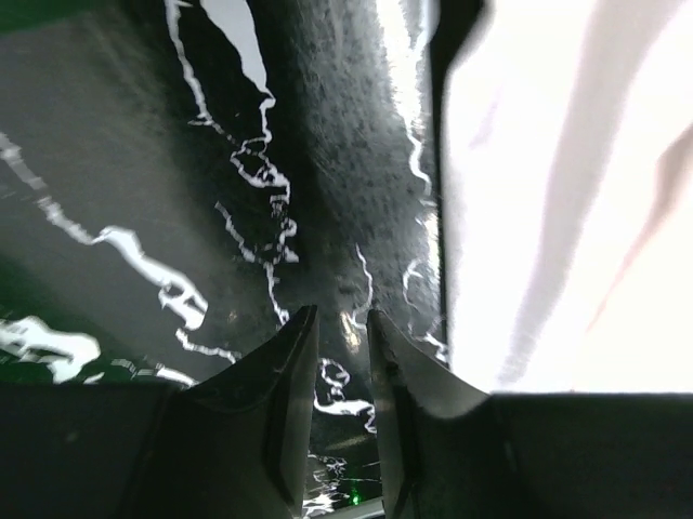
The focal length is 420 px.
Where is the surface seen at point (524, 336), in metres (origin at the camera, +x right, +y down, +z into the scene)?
(0.076, 0.031, 0.180)

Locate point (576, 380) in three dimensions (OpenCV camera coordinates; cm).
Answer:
(12.2, 6.2, 22.3)

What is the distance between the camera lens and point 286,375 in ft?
0.282

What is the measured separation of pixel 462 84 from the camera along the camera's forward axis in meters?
0.102

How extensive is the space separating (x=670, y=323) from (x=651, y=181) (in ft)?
0.356

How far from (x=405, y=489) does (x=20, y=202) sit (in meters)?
0.118

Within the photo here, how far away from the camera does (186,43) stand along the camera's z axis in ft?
0.304

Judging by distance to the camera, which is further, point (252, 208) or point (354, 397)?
point (354, 397)

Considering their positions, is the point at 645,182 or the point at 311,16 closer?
the point at 311,16

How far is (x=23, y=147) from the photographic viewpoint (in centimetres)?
10.1

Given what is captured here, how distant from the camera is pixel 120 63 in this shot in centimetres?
9.3

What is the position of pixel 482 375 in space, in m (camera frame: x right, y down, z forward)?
(0.066, 0.055, 0.206)

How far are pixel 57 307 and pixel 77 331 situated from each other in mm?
13

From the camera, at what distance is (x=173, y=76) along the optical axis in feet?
0.318

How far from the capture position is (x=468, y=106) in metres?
0.107

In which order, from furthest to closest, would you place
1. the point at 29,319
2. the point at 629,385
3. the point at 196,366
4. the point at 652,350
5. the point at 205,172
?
the point at 629,385, the point at 652,350, the point at 196,366, the point at 29,319, the point at 205,172

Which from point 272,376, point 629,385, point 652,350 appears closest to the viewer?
point 272,376

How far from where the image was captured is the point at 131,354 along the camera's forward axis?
16.3 centimetres

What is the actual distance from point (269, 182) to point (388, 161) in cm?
3.5

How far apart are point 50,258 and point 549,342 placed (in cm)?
19.3

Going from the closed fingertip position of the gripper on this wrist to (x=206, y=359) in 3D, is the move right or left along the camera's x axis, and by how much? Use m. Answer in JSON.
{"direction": "left", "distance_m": 0.057}

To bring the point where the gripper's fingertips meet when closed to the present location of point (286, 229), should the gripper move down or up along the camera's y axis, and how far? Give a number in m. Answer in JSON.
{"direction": "up", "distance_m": 0.030}

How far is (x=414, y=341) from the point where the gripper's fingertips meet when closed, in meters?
0.058

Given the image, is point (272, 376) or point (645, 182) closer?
point (272, 376)

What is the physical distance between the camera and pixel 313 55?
0.100 m

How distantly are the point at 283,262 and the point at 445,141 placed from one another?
2.58 inches

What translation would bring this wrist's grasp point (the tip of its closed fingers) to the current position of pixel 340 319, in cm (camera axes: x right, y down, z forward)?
(-0.1, 0.4, 2.3)
